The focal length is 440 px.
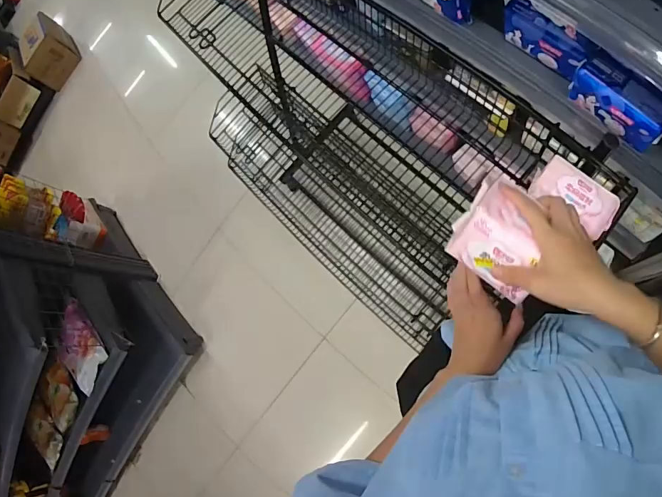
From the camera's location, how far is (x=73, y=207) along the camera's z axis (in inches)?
63.64

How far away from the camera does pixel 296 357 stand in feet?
4.943

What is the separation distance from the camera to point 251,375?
61.97 inches

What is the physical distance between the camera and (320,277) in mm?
1495

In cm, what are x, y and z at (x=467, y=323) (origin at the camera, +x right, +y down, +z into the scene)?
(15.7, 9.0, 49.3)

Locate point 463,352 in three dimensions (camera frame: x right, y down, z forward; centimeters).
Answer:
(15.2, 12.6, 49.7)

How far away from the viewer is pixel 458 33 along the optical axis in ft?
2.091

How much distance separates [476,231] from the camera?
0.413 meters

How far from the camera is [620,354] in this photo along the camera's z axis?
12.88 inches

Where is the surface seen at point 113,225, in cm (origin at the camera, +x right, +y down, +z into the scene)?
(-101.0, -7.6, 182.1)

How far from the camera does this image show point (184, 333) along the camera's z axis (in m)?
1.604

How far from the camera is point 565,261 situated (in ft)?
1.153
